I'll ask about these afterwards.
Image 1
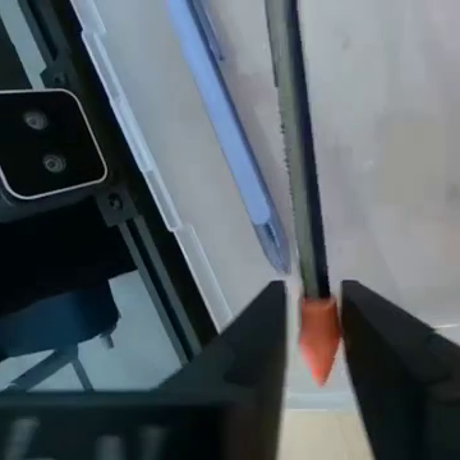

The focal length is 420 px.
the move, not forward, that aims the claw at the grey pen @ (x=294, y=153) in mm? Left 8 millimetres, then up 41 millimetres.
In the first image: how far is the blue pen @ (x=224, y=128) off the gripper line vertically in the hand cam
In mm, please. Up 37 millimetres.
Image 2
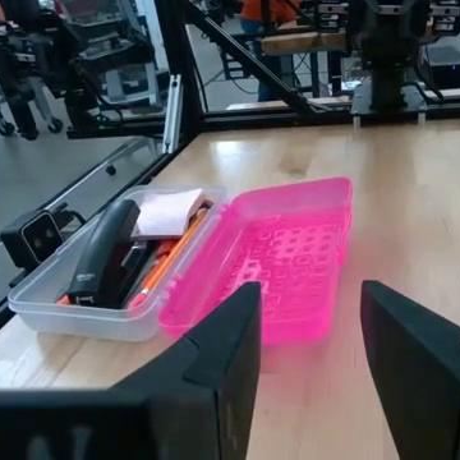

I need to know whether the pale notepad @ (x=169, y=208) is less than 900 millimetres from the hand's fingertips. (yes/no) Yes.
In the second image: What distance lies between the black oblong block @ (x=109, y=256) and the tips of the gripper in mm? 303 millimetres.
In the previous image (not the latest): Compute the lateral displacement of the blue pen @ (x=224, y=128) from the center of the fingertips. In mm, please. Left 33 millimetres.
